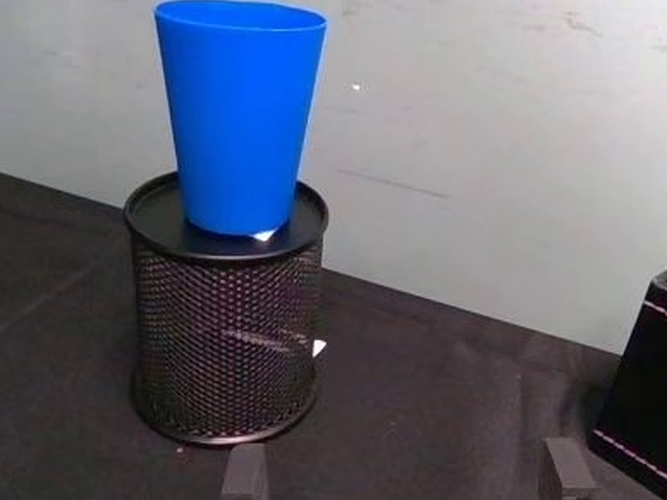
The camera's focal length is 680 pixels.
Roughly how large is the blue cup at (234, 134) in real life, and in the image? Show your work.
Actual size ≈ 9.5 cm
Endpoints: (230, 232), (241, 1)
Apparent size = √((241 − 230)² + (232 − 1)²) = 231 px
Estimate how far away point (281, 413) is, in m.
0.303
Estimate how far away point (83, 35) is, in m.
0.764
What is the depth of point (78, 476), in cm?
27.4
